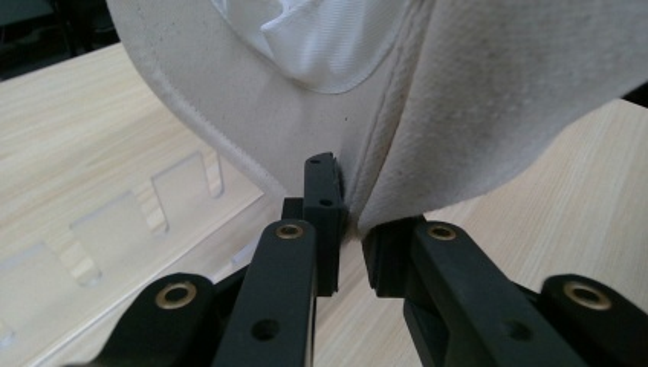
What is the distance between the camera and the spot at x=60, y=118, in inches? 11.3 in.
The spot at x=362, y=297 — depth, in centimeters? Approximately 19.8 cm.
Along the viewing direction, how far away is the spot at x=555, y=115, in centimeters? Estimated at 6.5 cm.
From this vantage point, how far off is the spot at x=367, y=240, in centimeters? Roughly 9.3 cm from the viewpoint.
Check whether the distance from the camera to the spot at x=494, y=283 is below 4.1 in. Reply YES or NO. YES
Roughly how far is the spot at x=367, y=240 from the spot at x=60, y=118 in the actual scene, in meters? ~0.319 m
